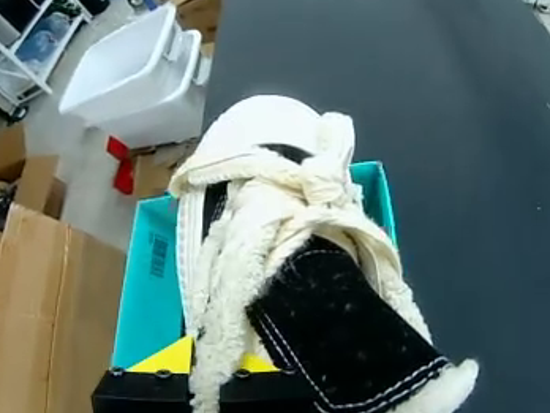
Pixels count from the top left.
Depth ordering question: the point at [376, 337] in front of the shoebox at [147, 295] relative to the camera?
Yes
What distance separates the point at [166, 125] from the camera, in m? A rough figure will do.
0.96 m
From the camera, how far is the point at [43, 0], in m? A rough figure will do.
2.14 m
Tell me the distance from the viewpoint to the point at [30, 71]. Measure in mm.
2113 mm
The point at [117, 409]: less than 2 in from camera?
No
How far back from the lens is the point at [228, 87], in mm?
544 mm
